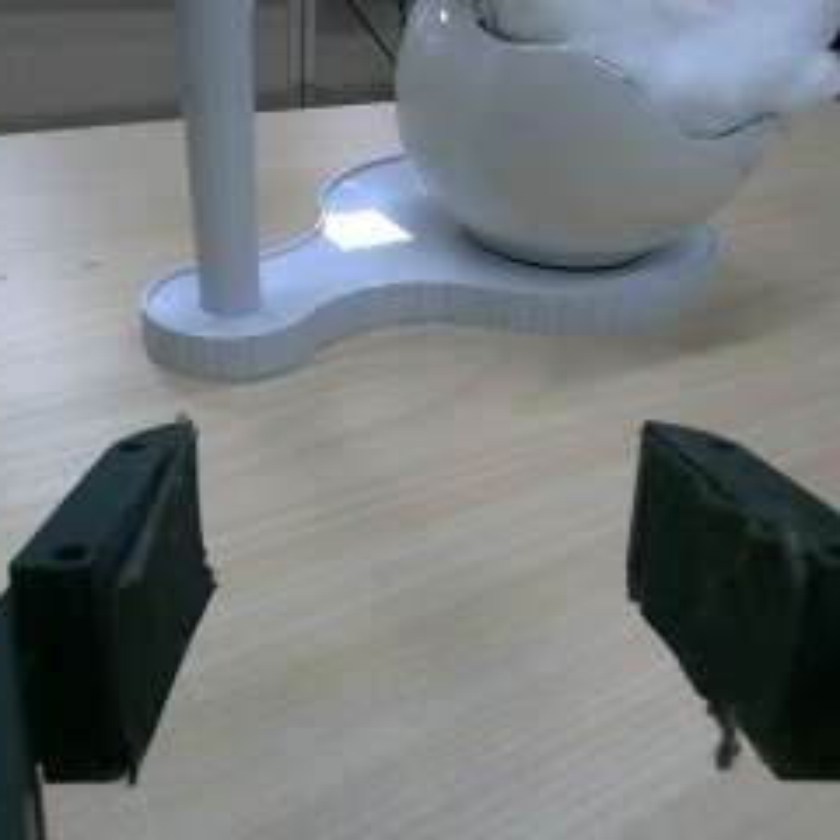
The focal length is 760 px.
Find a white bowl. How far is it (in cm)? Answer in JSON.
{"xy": [572, 176], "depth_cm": 23.4}
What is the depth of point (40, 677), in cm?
6.8
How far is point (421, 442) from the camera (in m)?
0.209
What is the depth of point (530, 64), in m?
0.221
